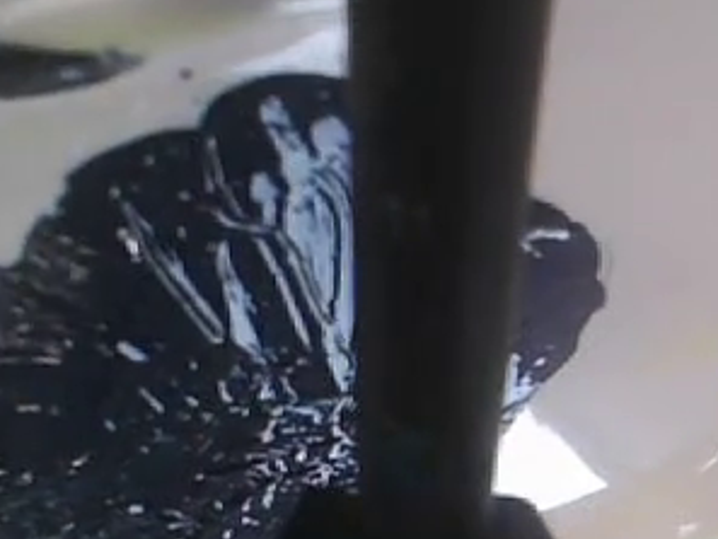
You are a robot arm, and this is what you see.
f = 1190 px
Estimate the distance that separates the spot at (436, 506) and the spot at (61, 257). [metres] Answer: 0.050 m or so.
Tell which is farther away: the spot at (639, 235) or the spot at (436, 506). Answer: The spot at (639, 235) is the more distant one.
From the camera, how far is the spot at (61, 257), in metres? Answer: 0.127 m or so.
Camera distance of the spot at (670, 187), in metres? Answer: About 0.160 m from the camera.
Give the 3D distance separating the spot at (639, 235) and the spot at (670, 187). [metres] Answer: ~0.009 m
